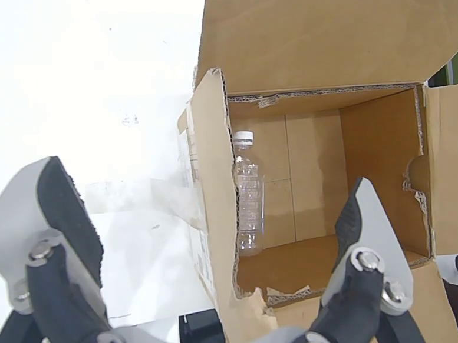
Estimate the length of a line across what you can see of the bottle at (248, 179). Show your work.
Physical size ≈ 19.0 cm
Opposite edges: (246, 130), (252, 254)
Size in pixels = √((252 − 246)² + (254 − 130)²) = 124 px
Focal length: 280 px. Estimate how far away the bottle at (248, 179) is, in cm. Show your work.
Distance = focal length × physical size / size in pixels = 280 × 19.0 / 124 = 42.9 cm
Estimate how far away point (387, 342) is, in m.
0.081
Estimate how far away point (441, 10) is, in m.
0.256
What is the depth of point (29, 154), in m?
0.391
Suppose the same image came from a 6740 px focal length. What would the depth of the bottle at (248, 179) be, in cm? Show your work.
Distance = focal length × physical size / size in pixels = 6740 × 19.0 / 124 = 1032.7 cm
